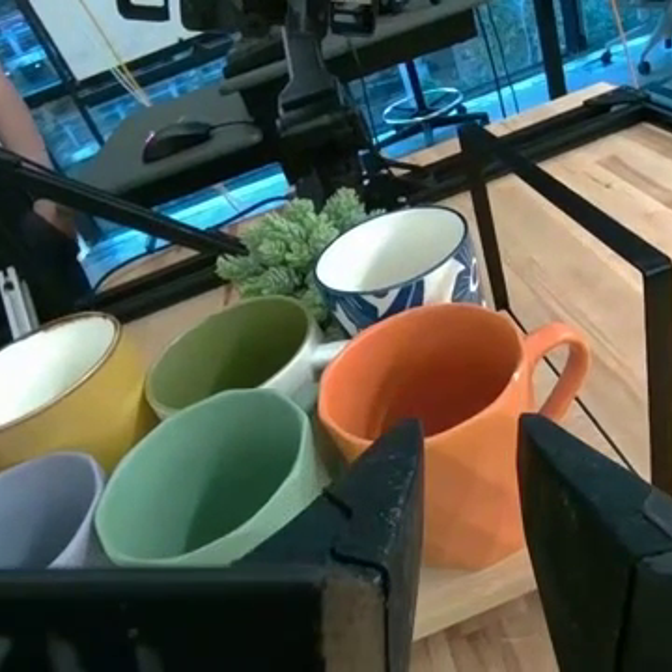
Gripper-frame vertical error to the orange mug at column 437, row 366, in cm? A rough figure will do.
6 centimetres down
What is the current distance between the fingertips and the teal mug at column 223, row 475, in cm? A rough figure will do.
21 centimetres
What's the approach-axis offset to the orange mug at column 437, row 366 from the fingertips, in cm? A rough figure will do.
17 centimetres
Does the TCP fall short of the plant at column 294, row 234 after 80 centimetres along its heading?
no
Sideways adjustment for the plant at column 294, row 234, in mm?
95 millimetres to the left
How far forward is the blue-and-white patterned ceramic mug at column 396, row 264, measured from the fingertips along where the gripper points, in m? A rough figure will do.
0.23 metres
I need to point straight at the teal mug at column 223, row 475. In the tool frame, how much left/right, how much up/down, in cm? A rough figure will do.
10 centimetres to the left, then 10 centimetres down
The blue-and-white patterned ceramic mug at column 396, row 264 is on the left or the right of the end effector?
left
